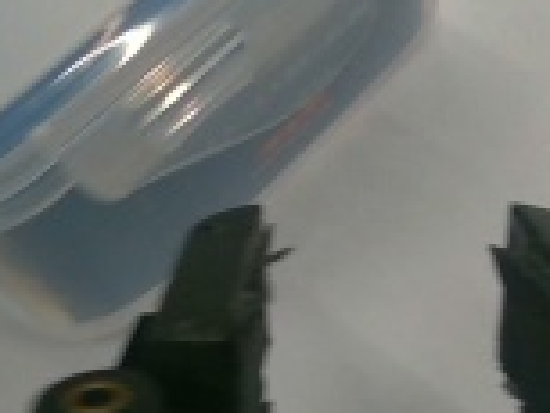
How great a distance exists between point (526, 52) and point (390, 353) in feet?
0.257

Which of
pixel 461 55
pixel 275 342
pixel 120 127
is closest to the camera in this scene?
pixel 120 127

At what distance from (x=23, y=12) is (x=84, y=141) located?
0.021 metres

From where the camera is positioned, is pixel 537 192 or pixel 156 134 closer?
pixel 156 134

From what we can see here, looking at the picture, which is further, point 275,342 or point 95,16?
point 275,342

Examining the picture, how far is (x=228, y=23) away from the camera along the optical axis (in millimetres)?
109

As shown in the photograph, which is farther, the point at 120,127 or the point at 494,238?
the point at 494,238

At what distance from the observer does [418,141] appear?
0.552 feet

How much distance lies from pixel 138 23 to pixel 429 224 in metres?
0.079

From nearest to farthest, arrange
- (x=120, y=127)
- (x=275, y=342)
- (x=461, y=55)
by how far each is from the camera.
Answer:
(x=120, y=127)
(x=275, y=342)
(x=461, y=55)

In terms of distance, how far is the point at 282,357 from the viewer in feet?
0.487

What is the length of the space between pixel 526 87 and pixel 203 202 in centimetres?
7.7

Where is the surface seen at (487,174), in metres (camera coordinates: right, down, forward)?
(0.045, -0.007, 0.162)

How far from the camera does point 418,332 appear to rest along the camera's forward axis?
14.8 cm

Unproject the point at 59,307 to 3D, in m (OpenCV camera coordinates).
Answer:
(-0.040, 0.019, 0.147)

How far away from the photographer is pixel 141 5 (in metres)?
0.105

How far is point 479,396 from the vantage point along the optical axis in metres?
0.141

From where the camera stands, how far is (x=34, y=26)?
10.5 cm

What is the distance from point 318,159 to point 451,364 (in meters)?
0.052

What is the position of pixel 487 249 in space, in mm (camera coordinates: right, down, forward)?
(43, 9, 154)

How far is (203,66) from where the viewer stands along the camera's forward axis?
10.9cm

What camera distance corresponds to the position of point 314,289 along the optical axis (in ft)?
0.507

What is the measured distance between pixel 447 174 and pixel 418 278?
2.5 cm
